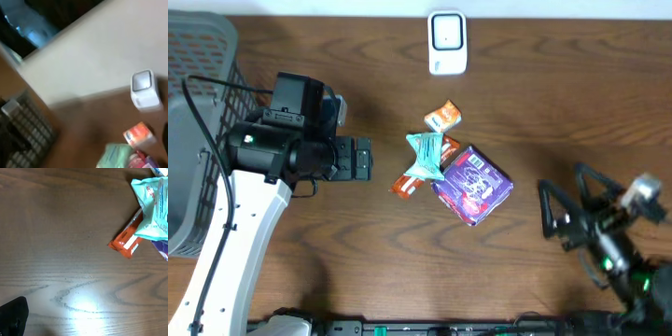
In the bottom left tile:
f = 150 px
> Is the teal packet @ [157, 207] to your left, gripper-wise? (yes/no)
no
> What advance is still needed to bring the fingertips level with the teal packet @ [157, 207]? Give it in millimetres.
approx. 189 mm
